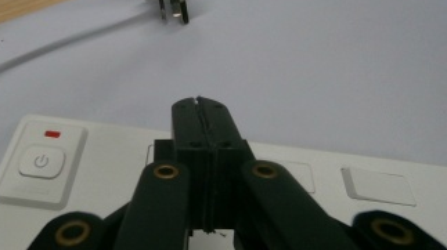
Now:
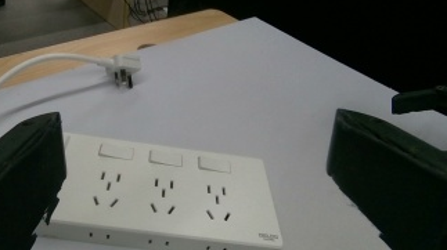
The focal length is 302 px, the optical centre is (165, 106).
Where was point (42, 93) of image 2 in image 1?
[41, 37]
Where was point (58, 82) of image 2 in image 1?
[67, 16]
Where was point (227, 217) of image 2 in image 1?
out of view
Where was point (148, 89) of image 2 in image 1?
[215, 24]
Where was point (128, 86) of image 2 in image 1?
[181, 20]
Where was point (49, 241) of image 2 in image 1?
out of view
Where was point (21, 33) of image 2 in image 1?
out of view
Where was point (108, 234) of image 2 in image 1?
out of view
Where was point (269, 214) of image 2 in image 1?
out of view
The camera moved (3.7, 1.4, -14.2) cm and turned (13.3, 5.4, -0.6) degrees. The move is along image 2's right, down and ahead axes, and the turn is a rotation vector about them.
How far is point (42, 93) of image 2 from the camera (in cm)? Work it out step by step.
Match in image 1: (41, 37)
Lens distortion: small
Corrected for the turn = (41, 37) rotated by (-13.3, -5.4, 0.6) degrees = (10, 105)
Disparity in x = 10 - 42 = -32 px
Pixels from centre = 10 - 165 = -155 px
Depth = (focal length * move right - pixels from centre * move ahead) / disparity = (302 * 3.7 - (-155) * (-14.2)) / (-32) = (1117.4 - 2201) / (-32) = -1083.6 / (-32) = 33.9 cm
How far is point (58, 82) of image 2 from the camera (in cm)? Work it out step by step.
Match in image 1: (67, 16)
Lens distortion: small
Corrected for the turn = (67, 16) rotated by (-13.3, -5.4, 0.6) degrees = (40, 86)
Disparity in x = 40 - 58 = -18 px
Pixels from centre = 40 - 165 = -125 px
Depth = (focal length * move right - pixels from centre * move ahead) / disparity = (302 * 3.7 - (-125) * (-14.2)) / (-18) = (1117.4 - 1775) / (-18) = -657.6 / (-18) = 36.5 cm
